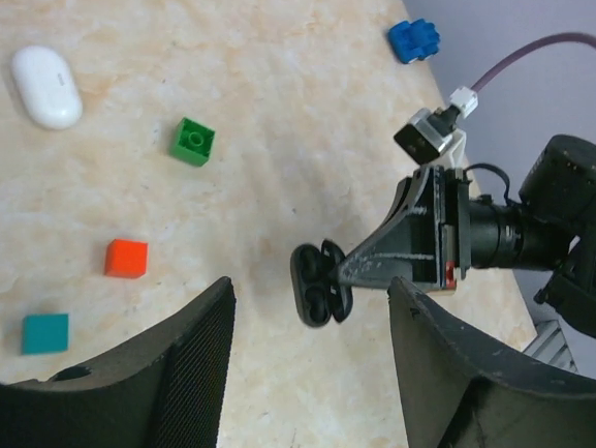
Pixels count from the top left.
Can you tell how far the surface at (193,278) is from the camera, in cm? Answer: 39.4 cm
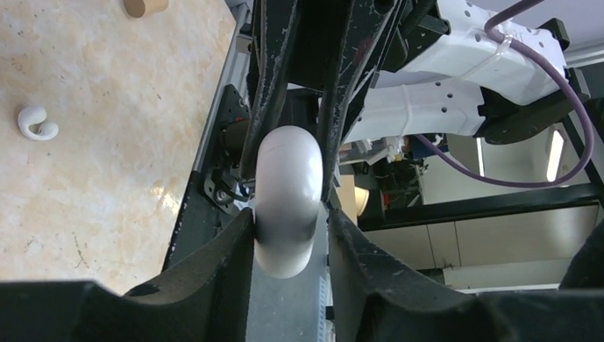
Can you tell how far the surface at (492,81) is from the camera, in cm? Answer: 37.2 cm
